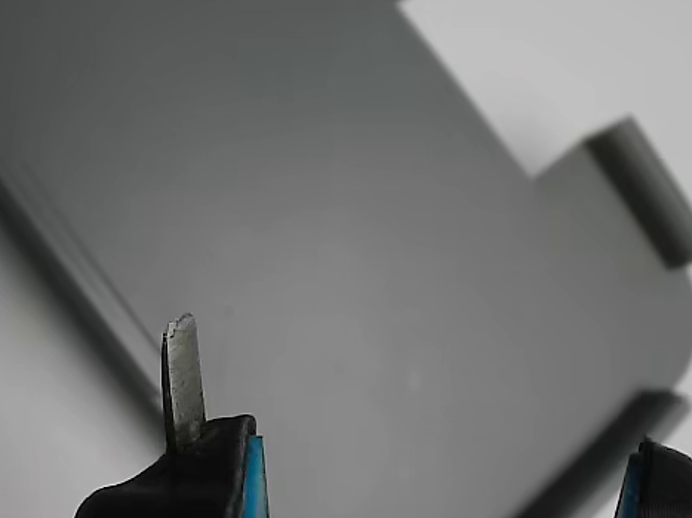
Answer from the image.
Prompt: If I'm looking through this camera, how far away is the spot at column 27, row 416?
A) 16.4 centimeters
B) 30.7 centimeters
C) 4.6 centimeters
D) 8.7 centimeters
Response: B)

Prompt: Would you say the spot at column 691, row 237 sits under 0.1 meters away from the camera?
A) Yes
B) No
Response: B)

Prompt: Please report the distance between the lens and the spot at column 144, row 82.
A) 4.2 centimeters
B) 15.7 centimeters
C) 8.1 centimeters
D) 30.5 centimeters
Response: D)

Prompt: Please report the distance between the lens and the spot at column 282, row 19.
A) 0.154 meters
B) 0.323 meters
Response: B)

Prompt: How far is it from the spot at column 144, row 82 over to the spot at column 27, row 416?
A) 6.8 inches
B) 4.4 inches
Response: B)

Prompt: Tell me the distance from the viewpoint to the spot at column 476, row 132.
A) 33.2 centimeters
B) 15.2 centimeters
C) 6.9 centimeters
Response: A)

